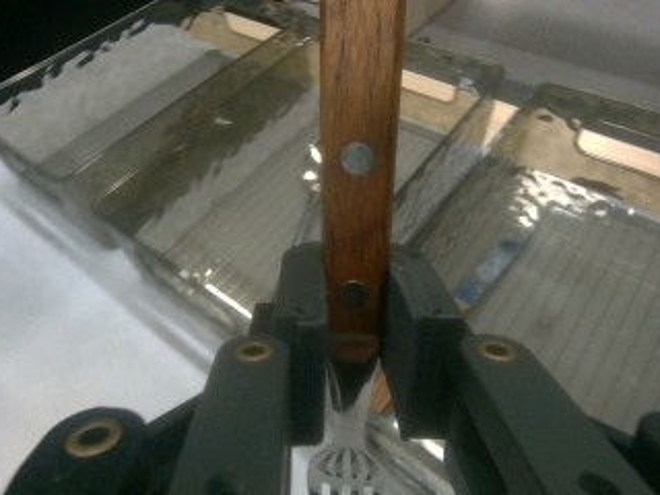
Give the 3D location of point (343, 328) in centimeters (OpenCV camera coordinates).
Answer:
(0.3, 1.7, 9.4)

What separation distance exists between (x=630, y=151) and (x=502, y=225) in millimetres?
96

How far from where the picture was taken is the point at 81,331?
299 mm

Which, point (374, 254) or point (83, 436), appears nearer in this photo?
point (83, 436)

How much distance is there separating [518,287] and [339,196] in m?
0.25

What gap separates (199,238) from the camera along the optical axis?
341mm

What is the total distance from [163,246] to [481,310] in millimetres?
229

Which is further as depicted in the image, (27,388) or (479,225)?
(479,225)

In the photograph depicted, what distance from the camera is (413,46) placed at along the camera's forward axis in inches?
14.17

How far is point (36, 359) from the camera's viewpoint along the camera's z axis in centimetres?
28.7

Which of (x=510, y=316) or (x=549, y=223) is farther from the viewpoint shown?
(x=549, y=223)

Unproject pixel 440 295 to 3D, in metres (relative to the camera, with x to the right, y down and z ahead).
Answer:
(0.020, 0.009, 0.082)

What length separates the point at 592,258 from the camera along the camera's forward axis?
31.3 centimetres

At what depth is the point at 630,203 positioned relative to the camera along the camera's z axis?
0.34 metres

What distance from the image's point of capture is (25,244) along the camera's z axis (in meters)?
0.35

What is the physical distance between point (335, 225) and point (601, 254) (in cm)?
29.3

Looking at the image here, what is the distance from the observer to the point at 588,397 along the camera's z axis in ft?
0.85
